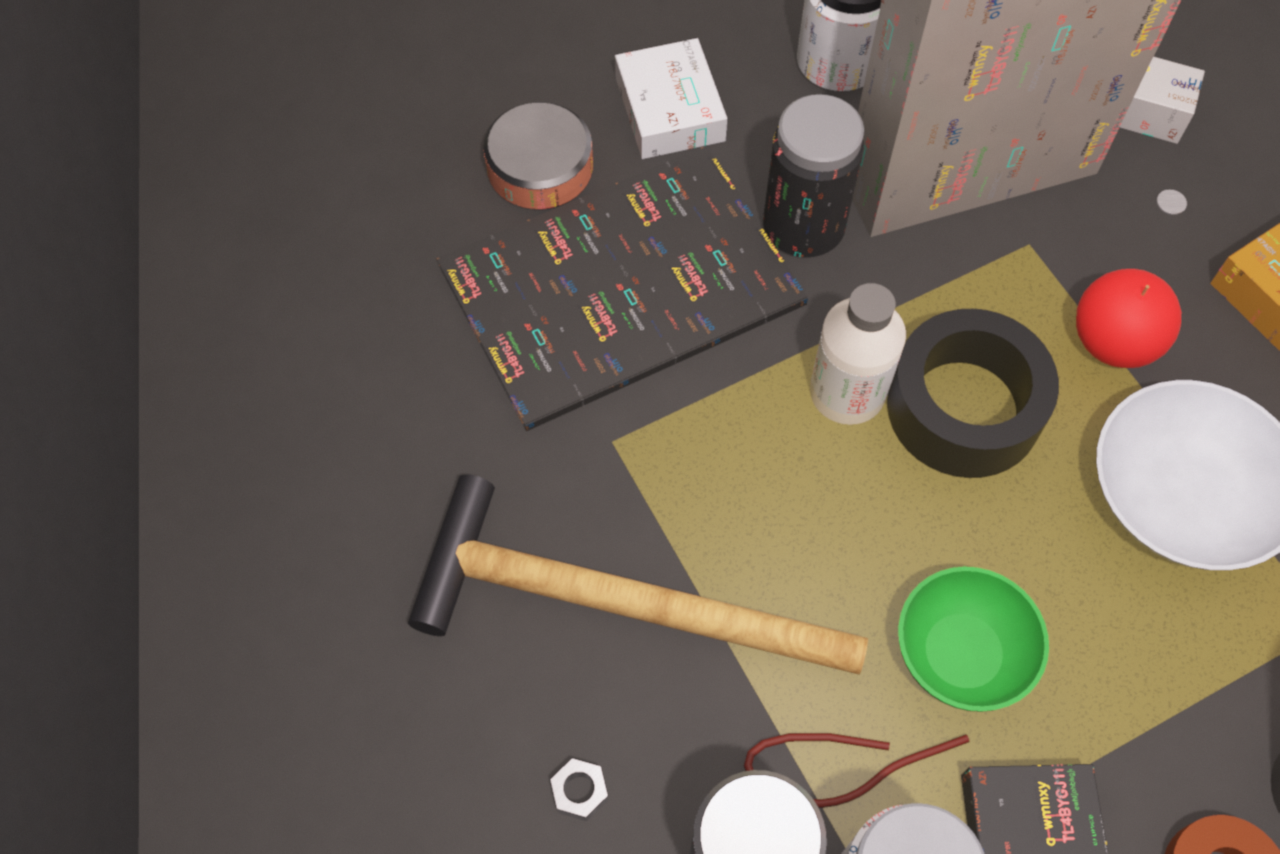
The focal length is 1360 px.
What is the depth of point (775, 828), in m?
0.758
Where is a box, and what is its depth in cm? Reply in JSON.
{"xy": [670, 98], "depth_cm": 109.1}
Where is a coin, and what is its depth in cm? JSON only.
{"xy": [1171, 202], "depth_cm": 107.7}
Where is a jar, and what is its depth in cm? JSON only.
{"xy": [813, 175], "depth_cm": 96.3}
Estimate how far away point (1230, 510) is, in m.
0.957
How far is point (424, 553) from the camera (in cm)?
95.0
